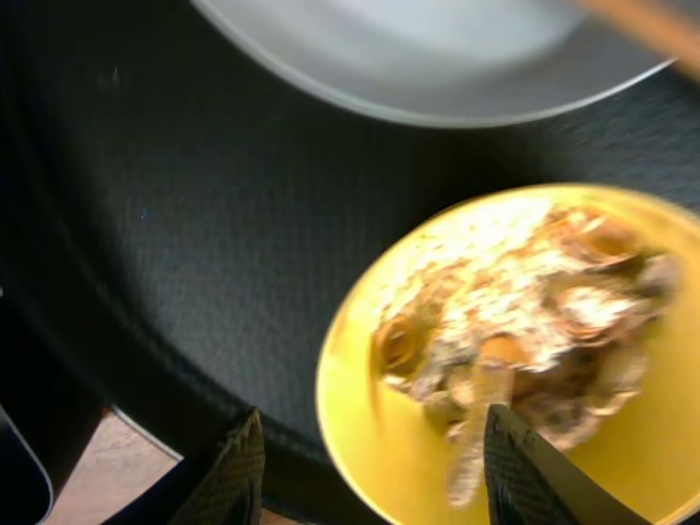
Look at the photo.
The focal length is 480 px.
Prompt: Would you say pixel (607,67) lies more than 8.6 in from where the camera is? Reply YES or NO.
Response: NO

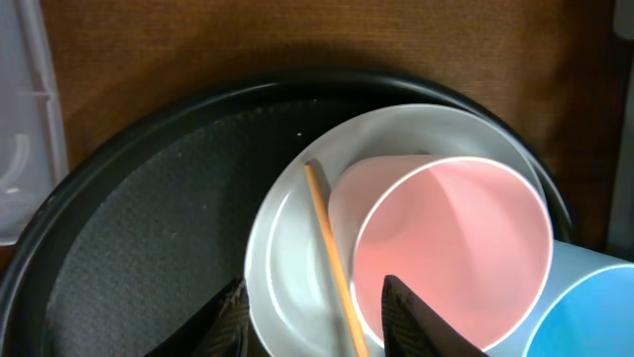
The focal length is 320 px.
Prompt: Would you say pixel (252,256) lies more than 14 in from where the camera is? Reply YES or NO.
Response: NO

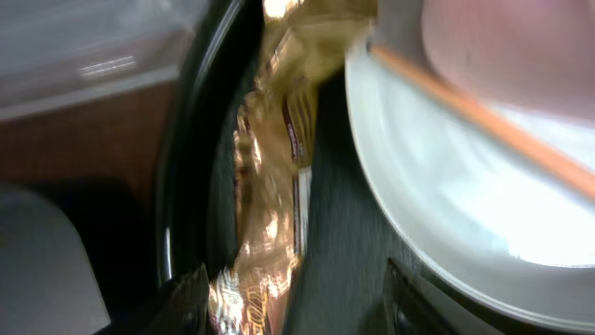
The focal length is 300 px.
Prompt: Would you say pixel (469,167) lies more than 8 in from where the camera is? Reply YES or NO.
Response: NO

